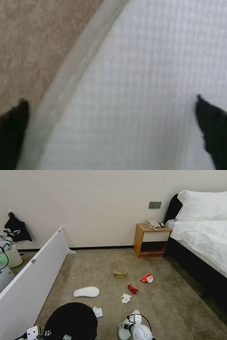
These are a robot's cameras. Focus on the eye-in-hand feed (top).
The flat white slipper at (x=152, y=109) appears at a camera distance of 0.12 meters.
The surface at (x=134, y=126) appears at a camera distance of 0.12 meters.
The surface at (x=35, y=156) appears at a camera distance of 0.11 meters.
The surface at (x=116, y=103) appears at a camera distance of 0.12 meters.
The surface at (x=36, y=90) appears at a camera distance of 0.19 meters.
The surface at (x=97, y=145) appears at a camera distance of 0.12 meters.
